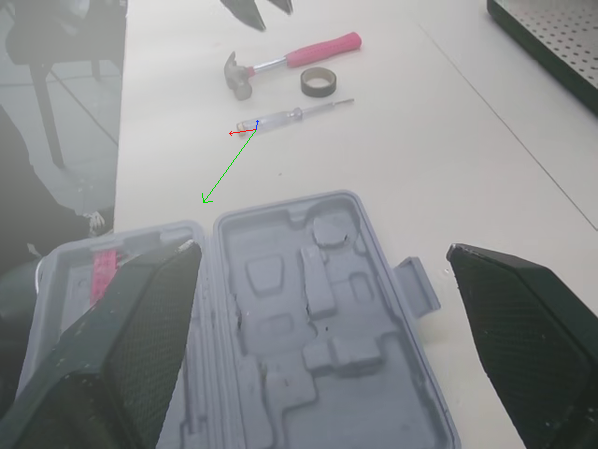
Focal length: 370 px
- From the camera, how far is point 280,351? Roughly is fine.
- 24 cm.
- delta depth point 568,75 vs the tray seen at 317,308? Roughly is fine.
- 15 cm.
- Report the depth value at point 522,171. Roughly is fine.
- 34 cm.
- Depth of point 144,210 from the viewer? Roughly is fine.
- 33 cm.
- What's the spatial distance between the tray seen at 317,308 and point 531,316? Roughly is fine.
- 19 cm.
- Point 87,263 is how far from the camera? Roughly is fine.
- 29 cm.
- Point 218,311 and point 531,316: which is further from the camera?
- Point 218,311.
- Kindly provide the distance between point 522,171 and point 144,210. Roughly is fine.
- 35 cm.
